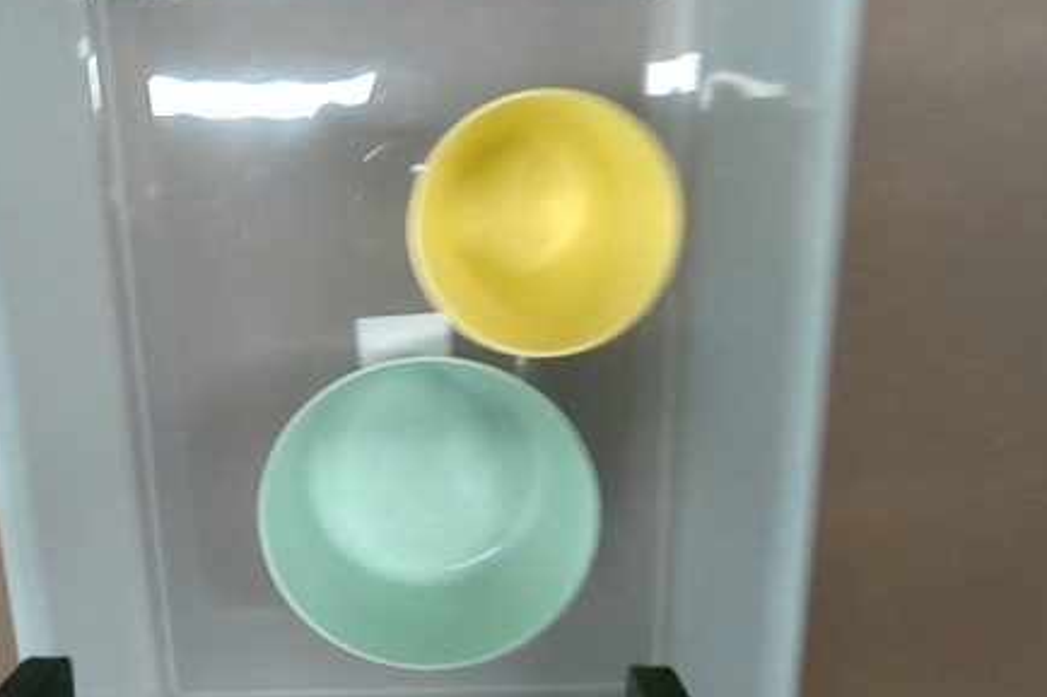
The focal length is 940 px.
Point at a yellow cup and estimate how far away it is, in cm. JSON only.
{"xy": [546, 203], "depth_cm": 34.9}
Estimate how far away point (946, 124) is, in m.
0.344
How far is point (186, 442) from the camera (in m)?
0.377
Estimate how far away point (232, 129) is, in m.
0.346
